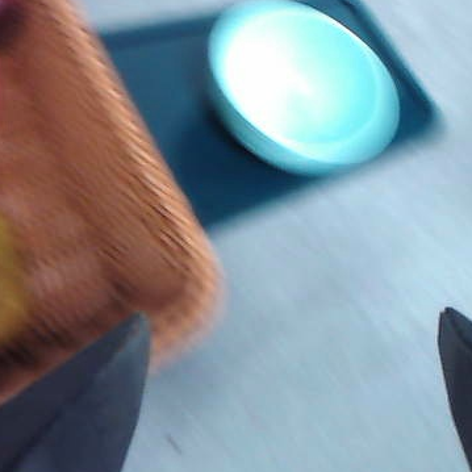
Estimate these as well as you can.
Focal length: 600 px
Prompt: To push the basket near (69,163) off the farther of the photo's left and right edges, which side of it do I poke, right or left?
A: left
B: right
Response: A

Prompt: If this photo were rotated a quarter turn anticlockwise, which part would the basket near (69,163) end up in, bottom or top?
A: bottom
B: top
Response: A

